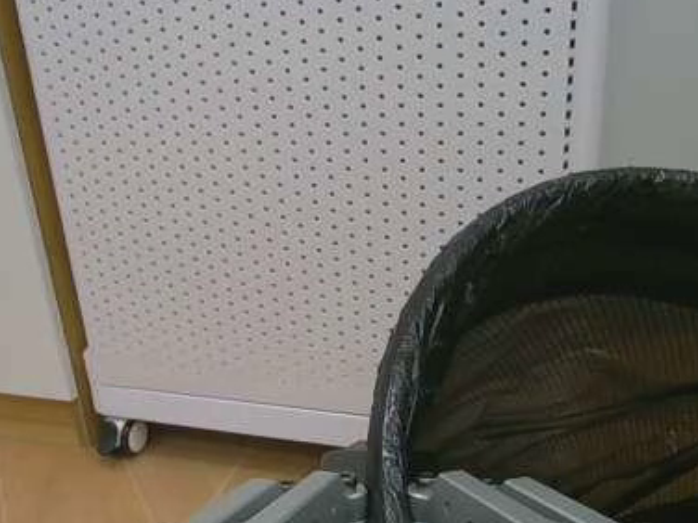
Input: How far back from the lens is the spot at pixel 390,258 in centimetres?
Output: 69.0 cm.
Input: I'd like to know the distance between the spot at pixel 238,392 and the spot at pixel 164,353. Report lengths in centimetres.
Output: 9.5 cm.
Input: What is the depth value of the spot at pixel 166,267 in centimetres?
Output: 76.7 cm.
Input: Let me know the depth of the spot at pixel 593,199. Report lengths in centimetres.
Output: 23.5 cm.
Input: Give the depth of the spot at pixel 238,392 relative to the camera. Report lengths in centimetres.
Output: 79.7 cm.
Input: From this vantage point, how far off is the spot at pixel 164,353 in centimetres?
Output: 80.9 cm.
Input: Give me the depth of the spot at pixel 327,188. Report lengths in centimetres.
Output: 68.3 cm.
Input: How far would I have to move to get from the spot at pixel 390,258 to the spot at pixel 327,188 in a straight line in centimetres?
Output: 8.8 cm.
